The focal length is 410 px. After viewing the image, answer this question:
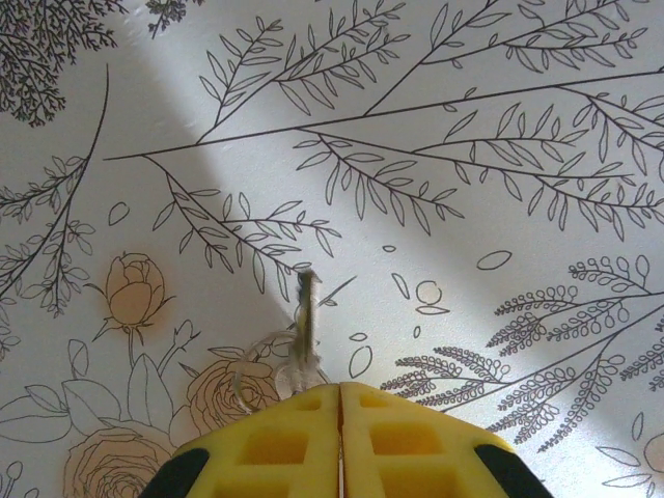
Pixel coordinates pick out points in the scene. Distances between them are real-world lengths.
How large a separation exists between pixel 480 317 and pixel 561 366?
0.87 inches

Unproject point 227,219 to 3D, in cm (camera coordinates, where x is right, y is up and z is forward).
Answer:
(-2.6, 0.7, 9.8)

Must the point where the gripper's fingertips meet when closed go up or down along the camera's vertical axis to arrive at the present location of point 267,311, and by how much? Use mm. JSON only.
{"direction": "up", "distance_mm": 20}

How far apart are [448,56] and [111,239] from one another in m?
0.092

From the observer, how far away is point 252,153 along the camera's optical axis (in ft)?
0.313

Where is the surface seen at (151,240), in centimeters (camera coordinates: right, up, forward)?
(-4.6, 0.2, 10.1)

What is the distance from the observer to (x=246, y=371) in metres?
0.102

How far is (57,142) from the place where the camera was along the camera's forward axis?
100 mm

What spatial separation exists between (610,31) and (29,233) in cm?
14.5

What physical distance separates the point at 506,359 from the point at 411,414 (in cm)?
3.4

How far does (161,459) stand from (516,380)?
94 mm

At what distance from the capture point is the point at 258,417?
0.074 metres

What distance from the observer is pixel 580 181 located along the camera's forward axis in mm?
89

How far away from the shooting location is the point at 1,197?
4.07 inches

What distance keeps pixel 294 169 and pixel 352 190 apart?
14 millimetres

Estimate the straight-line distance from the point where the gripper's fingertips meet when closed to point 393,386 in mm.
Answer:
14

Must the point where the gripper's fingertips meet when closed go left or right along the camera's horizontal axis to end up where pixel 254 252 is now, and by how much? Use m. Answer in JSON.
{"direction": "left", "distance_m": 0.021}

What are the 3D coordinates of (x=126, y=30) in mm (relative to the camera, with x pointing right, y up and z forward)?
(-50, 52, 95)

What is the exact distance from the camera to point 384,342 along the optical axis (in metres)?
0.098

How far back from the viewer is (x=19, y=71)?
0.099 meters

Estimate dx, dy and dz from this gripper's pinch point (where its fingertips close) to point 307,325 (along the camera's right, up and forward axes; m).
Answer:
(-0.008, 0.017, 0.006)

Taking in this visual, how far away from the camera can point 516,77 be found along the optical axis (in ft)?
0.287
